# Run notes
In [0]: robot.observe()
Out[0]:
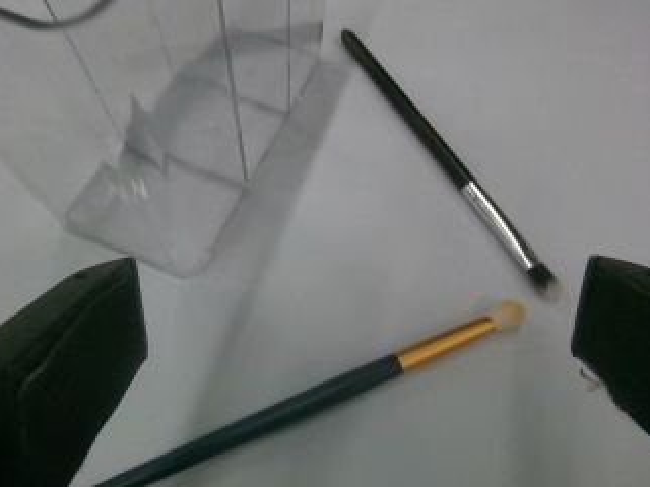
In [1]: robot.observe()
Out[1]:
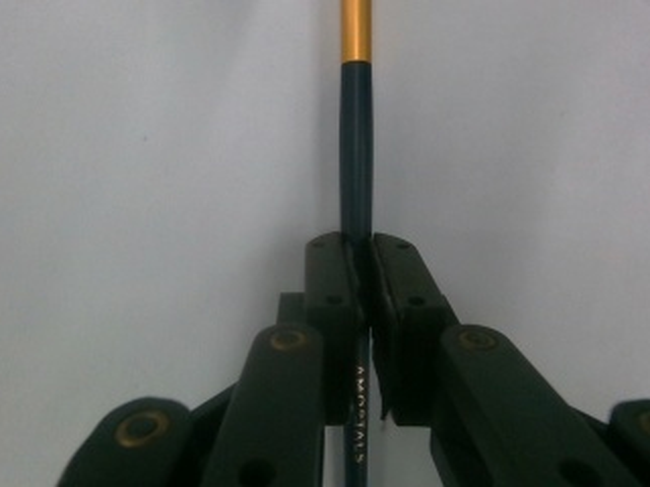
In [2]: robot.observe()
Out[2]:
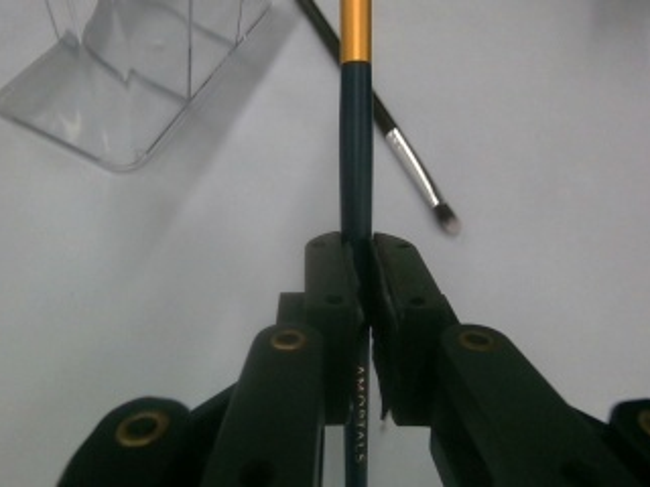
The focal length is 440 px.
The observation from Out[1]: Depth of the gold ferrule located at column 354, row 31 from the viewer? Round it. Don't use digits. Nine centimetres
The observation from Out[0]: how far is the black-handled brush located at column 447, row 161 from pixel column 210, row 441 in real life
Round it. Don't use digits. Fourteen centimetres
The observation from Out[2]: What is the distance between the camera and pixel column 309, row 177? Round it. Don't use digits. Eighteen centimetres
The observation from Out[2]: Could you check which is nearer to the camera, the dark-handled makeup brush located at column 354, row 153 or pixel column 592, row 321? The dark-handled makeup brush located at column 354, row 153
